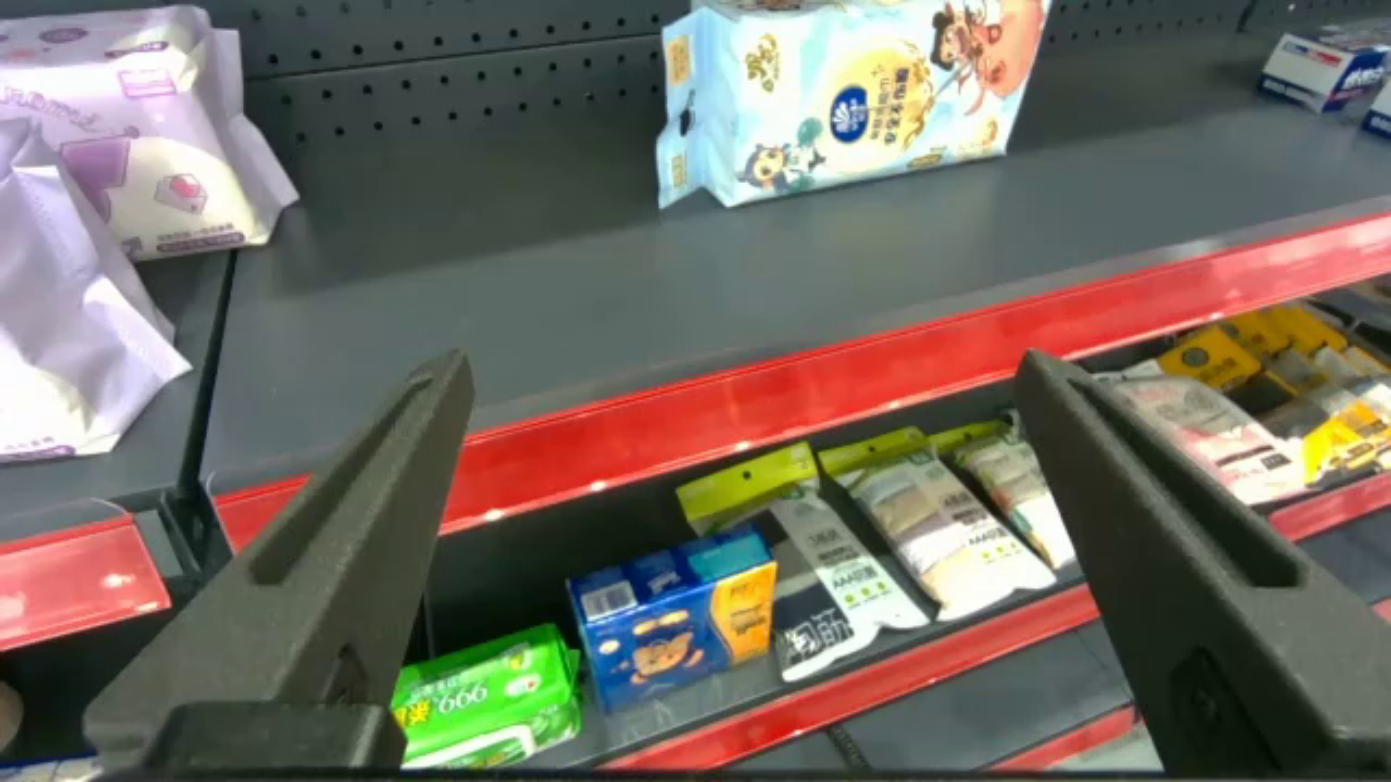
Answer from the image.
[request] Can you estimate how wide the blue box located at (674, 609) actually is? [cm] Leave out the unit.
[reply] 15.7
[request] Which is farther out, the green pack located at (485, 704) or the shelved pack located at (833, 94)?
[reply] green pack
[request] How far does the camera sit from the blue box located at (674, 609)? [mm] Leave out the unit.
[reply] 551
